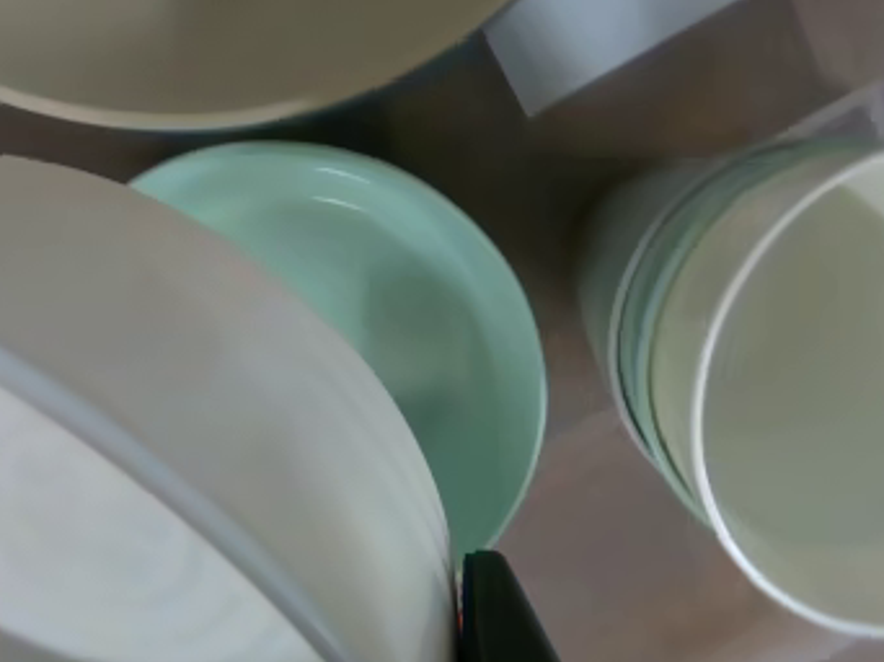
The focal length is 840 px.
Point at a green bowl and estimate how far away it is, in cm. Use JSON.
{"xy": [368, 244], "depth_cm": 21.8}
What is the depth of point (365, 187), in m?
0.205
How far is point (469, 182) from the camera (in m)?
0.243
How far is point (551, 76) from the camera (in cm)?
23.7
